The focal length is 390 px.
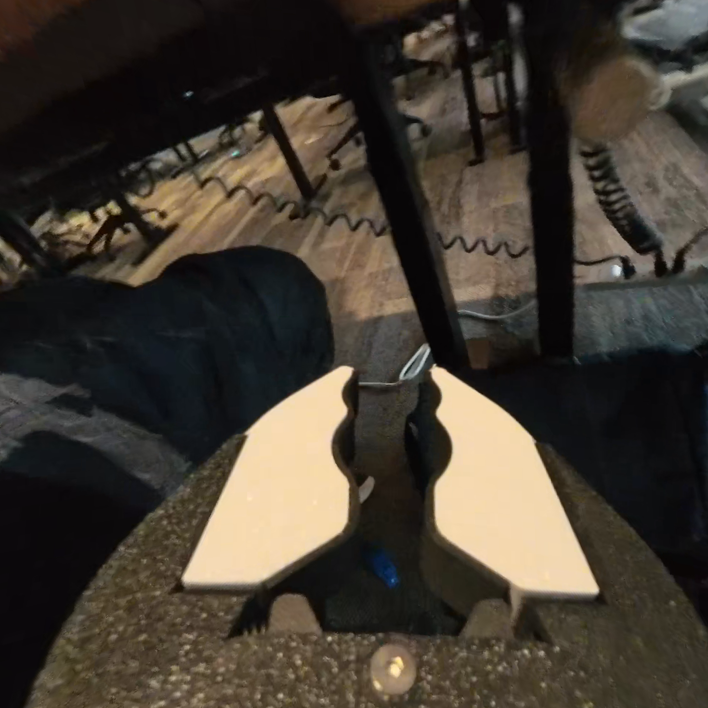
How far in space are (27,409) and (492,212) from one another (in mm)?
1607

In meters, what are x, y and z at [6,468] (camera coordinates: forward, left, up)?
(0.251, 0.209, -0.073)

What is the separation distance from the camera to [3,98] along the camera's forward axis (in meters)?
0.23

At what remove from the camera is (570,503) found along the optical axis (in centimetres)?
6.9

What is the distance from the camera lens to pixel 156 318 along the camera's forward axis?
36.5cm

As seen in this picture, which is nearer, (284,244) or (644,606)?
(644,606)

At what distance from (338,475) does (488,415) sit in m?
0.04

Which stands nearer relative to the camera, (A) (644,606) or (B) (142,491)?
(A) (644,606)

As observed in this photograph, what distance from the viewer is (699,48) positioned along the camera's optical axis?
5.952 ft

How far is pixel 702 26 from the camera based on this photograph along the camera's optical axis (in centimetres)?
202.8

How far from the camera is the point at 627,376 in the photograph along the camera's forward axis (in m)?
0.58

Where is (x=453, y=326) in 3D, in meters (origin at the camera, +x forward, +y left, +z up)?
(0.652, -0.174, 0.040)

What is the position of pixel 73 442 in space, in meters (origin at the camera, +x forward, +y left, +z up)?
(0.276, 0.187, -0.063)

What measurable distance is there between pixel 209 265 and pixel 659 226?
4.272ft

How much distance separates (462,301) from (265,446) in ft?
3.96

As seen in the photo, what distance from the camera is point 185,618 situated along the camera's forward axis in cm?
5.5

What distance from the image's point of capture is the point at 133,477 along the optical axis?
28.8cm

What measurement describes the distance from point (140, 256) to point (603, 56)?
328.8 centimetres

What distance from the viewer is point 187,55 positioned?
0.27 meters

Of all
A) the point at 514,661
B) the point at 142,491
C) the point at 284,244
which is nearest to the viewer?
the point at 514,661

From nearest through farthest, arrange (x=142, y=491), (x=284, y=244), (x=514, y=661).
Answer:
(x=514, y=661) → (x=142, y=491) → (x=284, y=244)

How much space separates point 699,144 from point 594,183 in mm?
1098
